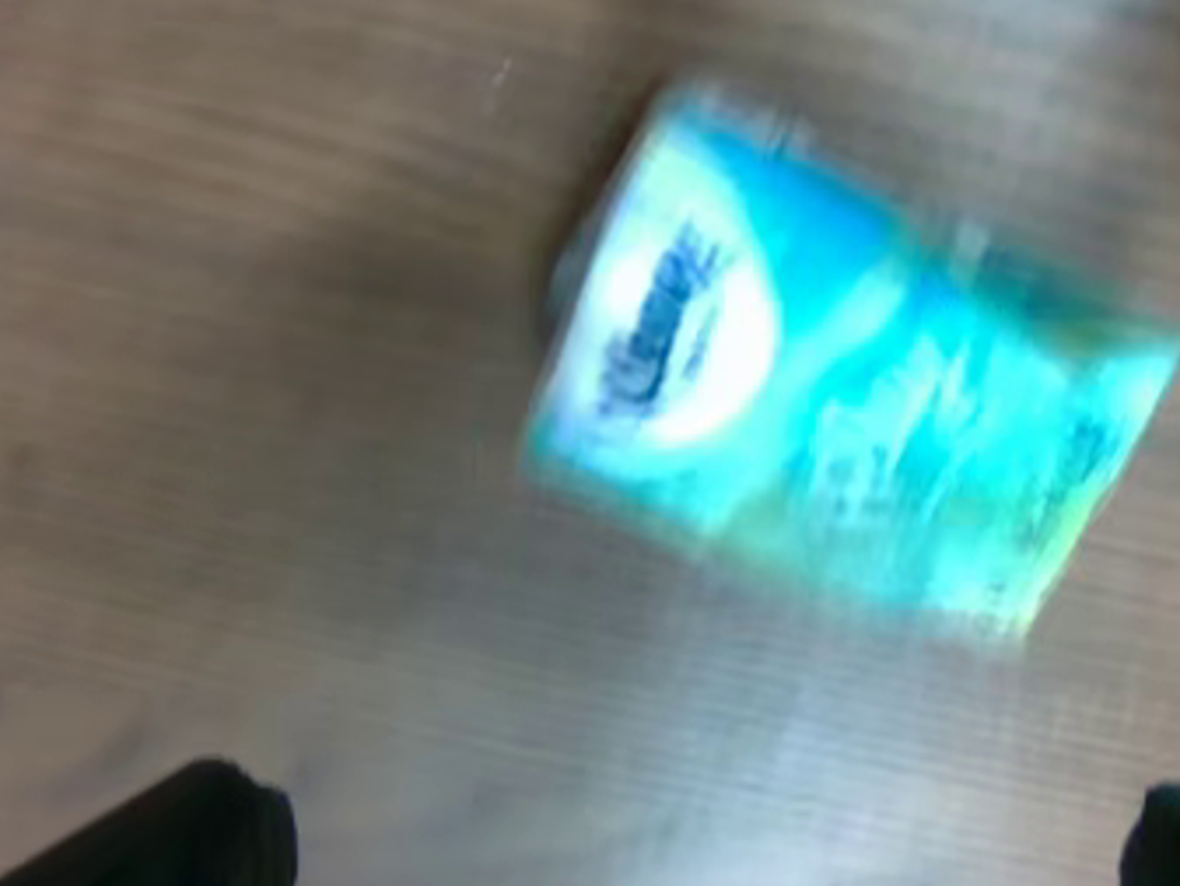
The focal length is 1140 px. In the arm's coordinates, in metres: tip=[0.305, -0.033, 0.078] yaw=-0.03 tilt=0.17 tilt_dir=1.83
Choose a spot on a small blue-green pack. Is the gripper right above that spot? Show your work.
Small blue-green pack: pixel (849, 397)
Spot straight below the gripper: (717, 547)
Error right in the picture ≈ 0.016 m
Error up in the picture ≈ 0.023 m
Picture right, in the arm's axes = (cos(yaw), sin(yaw)) = (cos(-0.03), sin(-0.03)) = (1.000, -0.030)
Picture up, in the arm's axes = (-sin(yaw), cos(yaw)) = (0.030, 1.000)
Move = error right * picture right + error up * picture up = 0.016 * (1.000, -0.030) + 0.023 * (0.030, 1.000) = (0.017, 0.023) m
New position = tip + move = (0.305, -0.033) + (0.017, 0.023) = (0.322, -0.010) m
Length of the move = sqrt(0.017^2 + 0.023^2) = 0.029 m
Lined up (within 0.02 m)? 0.029 >= 0.02, so no
